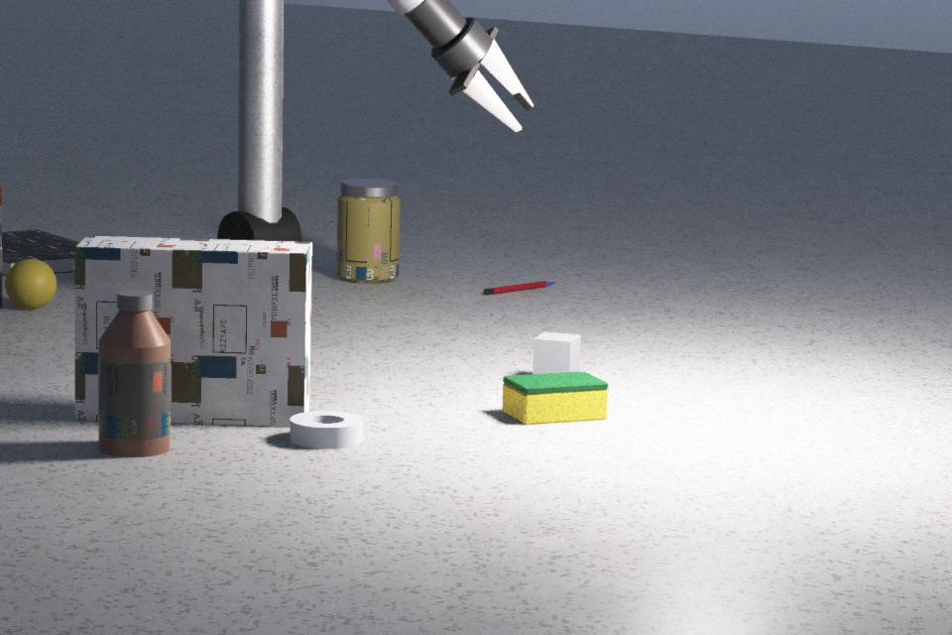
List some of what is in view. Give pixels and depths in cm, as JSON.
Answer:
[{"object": "box", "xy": [207, 322], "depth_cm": 219.8}, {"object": "jar", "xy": [368, 231], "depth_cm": 293.5}]

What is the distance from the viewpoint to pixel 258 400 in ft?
7.25

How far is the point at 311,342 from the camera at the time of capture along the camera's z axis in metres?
2.60

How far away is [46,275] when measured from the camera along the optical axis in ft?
8.89

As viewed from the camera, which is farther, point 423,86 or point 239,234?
point 423,86

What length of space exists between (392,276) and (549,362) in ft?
1.92

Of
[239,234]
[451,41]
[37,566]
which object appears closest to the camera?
[37,566]

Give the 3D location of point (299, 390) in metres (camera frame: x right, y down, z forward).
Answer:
(-0.159, 0.066, 2.209)

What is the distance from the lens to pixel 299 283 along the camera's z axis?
219.1 cm

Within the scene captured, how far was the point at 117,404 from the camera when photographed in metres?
2.08

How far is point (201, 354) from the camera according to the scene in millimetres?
2203

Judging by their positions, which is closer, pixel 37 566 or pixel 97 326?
pixel 37 566

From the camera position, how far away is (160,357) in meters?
2.09

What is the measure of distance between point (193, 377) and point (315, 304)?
614mm

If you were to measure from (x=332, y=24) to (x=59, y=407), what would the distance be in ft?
16.52

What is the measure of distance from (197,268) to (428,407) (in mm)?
271

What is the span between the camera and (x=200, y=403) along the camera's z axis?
7.256 feet

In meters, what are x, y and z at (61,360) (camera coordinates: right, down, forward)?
(-0.419, 0.044, 2.469)
